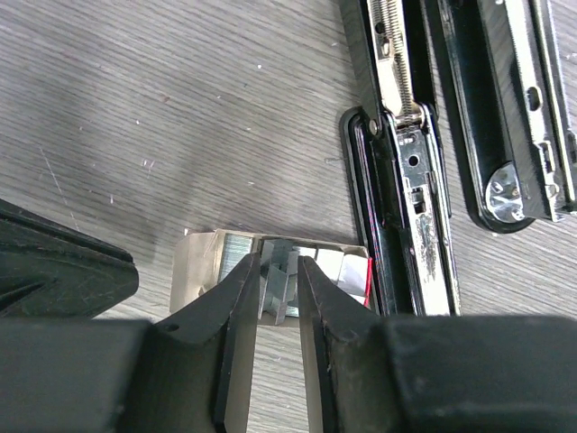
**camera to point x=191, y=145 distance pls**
Somewhere near 152 mm.

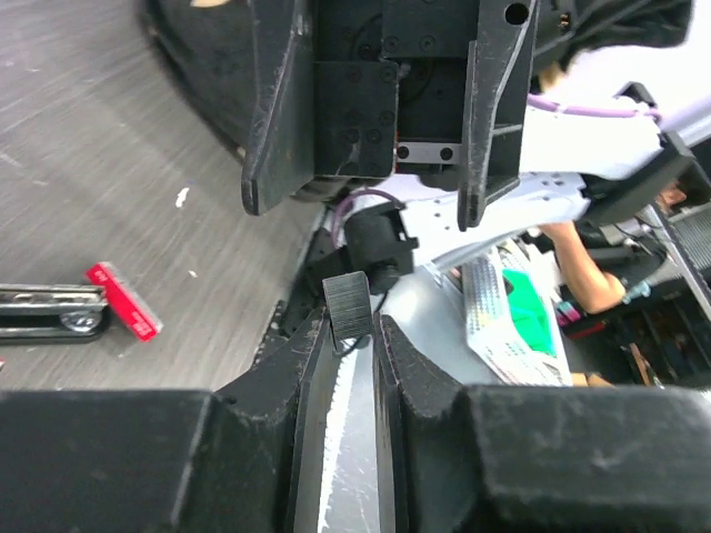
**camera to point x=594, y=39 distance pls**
Somewhere near 472 mm.

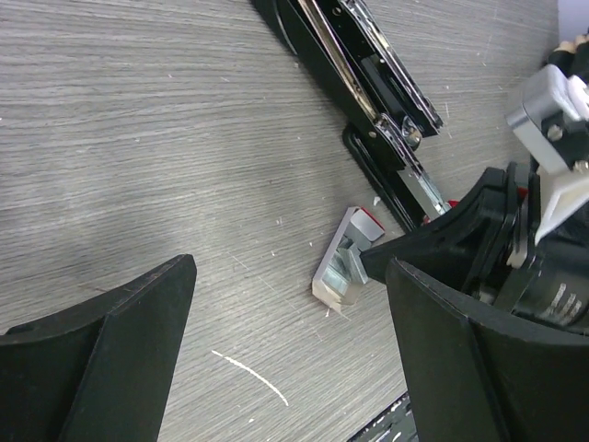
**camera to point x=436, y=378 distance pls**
Somewhere near 96 mm.

